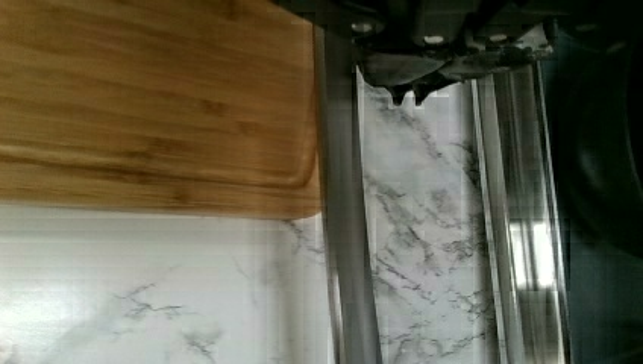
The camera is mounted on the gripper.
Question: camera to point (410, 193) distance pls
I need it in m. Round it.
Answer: Around 0.31 m.

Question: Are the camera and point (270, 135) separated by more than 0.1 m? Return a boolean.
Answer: True

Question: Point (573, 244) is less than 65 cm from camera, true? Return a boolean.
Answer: True

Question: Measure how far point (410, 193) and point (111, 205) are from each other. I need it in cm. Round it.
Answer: Around 18 cm.

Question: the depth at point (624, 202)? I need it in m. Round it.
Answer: I'd say 0.28 m.

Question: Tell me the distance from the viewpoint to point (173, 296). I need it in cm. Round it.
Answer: 23 cm from the camera.

